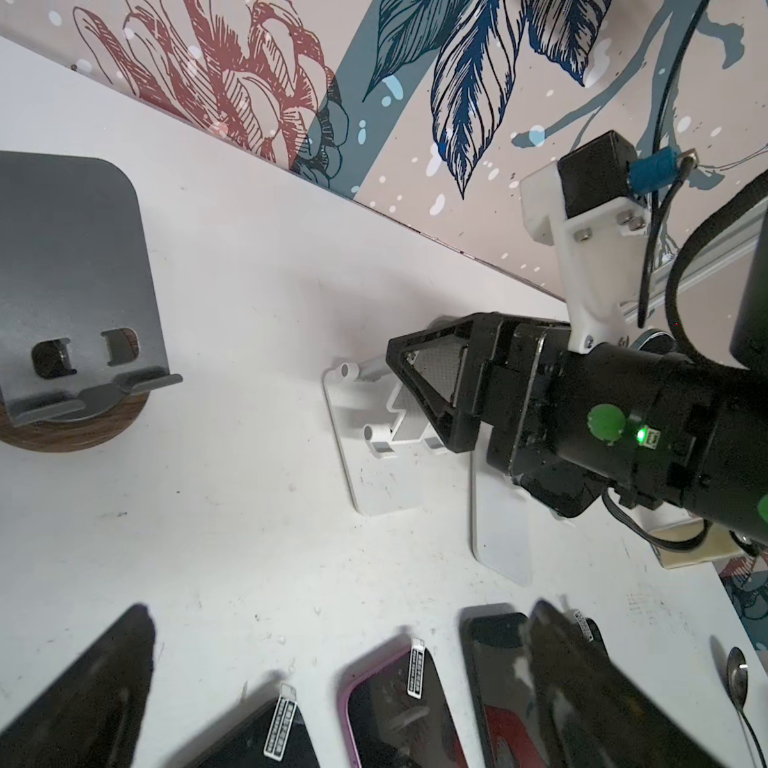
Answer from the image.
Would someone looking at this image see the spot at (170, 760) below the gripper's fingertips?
yes
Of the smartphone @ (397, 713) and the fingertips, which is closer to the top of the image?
the fingertips
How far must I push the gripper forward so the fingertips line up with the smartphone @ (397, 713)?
0.076 meters
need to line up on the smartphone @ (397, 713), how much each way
right: 0.035 meters and down: 0.185 meters
